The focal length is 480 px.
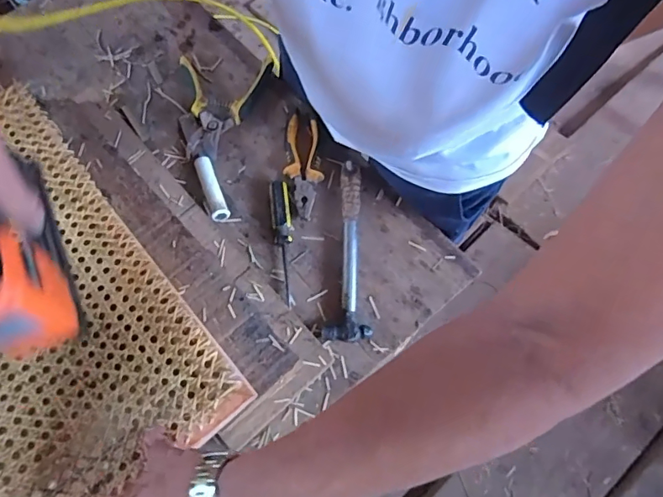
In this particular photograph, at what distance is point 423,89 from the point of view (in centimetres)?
30.3

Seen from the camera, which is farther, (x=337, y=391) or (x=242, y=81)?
(x=242, y=81)

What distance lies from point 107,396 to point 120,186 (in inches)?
9.73

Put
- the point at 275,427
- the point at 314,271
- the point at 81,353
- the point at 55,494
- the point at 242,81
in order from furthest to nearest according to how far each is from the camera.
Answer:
the point at 242,81
the point at 314,271
the point at 275,427
the point at 81,353
the point at 55,494

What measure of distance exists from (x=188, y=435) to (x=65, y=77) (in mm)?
578

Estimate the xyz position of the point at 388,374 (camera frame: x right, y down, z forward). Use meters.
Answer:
(0.036, 0.082, 0.316)

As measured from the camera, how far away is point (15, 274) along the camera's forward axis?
0.914 feet

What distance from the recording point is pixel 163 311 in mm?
482

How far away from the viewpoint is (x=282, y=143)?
67.8cm

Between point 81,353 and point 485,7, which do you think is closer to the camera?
point 485,7

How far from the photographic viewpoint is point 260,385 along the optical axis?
1.626ft

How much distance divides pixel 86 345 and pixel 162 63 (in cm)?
46.5

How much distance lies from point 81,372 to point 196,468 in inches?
7.57

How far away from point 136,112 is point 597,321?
0.67 metres

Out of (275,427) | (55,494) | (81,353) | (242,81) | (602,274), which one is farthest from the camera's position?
(242,81)

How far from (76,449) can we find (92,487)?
38mm

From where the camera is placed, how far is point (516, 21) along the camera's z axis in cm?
22.2

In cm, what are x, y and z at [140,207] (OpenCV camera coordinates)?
(-22.6, -4.8, 55.7)

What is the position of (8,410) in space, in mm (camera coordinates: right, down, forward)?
(-303, 153, 434)

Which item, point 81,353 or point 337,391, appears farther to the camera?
point 337,391

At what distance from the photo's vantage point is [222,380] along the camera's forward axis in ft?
1.51

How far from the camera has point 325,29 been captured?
319mm

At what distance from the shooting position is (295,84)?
27.27 inches
